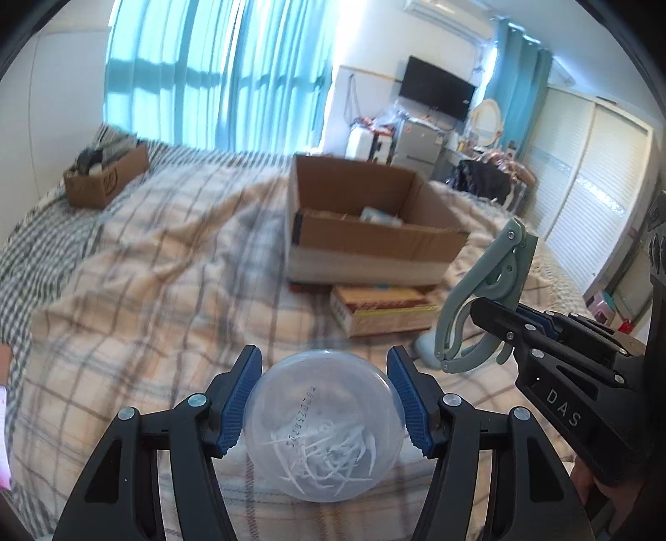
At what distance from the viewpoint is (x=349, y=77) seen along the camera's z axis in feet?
5.350

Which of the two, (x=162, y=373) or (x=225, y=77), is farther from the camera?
(x=225, y=77)

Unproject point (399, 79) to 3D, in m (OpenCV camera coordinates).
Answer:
(0.661, -1.781, 1.612)

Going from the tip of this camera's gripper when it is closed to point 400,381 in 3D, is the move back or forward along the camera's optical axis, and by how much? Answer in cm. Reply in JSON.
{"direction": "back", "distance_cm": 3.5}

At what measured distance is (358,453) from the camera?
0.080m

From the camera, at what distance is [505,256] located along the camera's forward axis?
0.401ft

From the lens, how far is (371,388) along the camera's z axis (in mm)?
94

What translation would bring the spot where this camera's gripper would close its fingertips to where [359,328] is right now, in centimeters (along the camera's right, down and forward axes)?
(3.5, 0.8, 11.7)

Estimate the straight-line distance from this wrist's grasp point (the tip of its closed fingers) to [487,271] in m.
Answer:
0.109

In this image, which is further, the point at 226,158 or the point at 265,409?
the point at 226,158

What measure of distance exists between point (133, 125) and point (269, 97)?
4.817ft

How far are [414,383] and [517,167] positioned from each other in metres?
2.935

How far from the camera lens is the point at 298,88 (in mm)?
1744

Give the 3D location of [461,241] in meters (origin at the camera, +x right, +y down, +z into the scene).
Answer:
(0.169, -0.053, 0.280)

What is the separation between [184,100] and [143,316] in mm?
1525

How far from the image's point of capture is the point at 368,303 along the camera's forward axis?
26.6 centimetres

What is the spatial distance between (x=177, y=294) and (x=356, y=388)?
0.815 feet

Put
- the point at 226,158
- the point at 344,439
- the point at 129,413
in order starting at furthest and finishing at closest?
the point at 226,158 → the point at 344,439 → the point at 129,413

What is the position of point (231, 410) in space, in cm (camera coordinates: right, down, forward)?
(-3.1, 4.2, 7.5)

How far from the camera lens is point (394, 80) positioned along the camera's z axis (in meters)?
1.625

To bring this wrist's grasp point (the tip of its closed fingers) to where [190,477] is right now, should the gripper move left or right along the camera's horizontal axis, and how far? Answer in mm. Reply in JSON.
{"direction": "left", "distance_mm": 32}

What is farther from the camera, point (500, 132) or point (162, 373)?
point (500, 132)

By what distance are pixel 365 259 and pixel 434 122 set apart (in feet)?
7.847

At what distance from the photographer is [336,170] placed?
37.6 centimetres

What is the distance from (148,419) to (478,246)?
1.761 feet

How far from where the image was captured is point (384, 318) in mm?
252

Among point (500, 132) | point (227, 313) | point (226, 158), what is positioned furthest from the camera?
point (500, 132)
